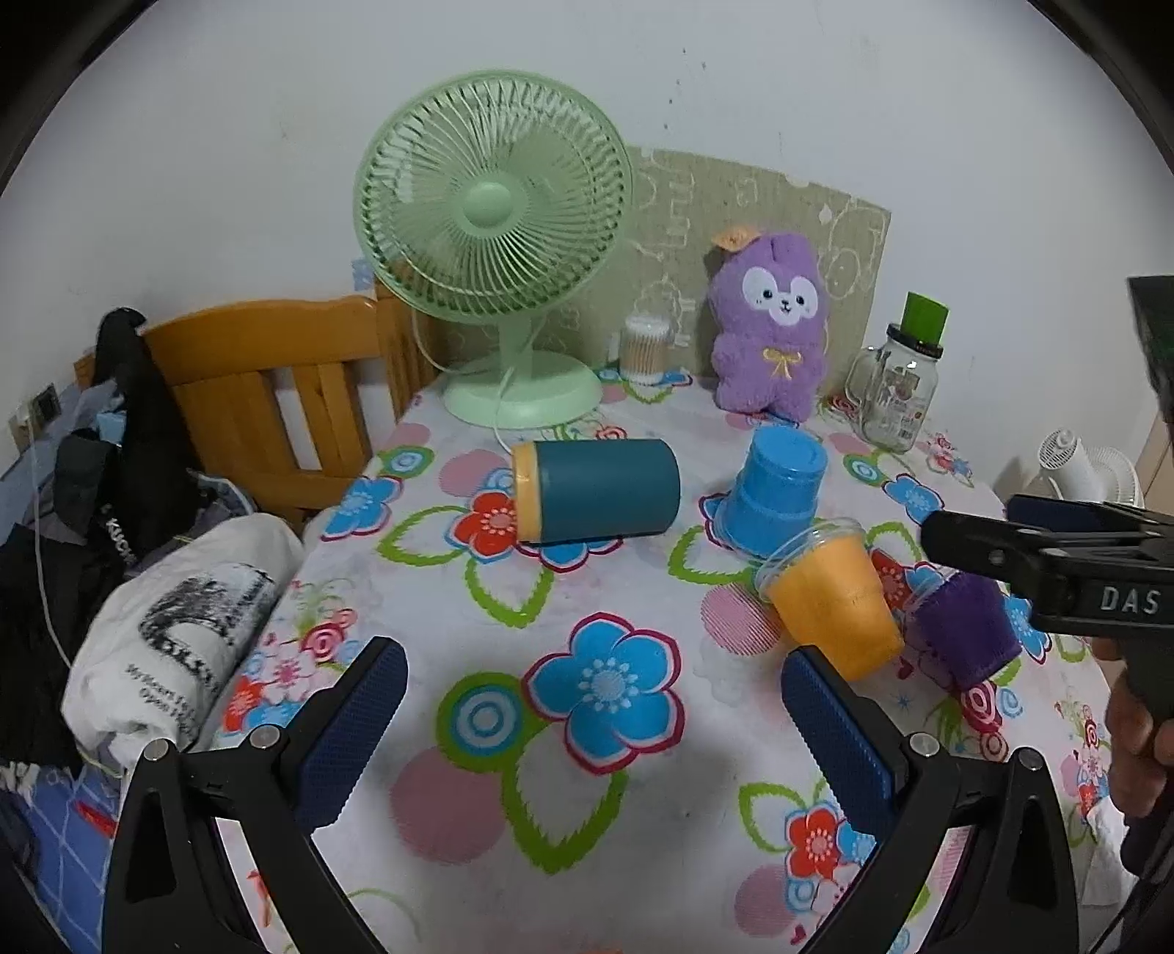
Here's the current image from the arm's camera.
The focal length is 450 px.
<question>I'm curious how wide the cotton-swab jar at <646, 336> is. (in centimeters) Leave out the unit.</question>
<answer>5.7</answer>
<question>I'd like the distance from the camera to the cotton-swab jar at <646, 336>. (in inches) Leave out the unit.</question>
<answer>19.0</answer>
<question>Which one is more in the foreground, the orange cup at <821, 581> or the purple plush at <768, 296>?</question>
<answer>orange cup</answer>
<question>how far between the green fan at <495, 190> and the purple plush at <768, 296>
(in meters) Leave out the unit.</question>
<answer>0.305</answer>
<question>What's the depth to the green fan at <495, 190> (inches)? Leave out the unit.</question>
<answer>9.8</answer>
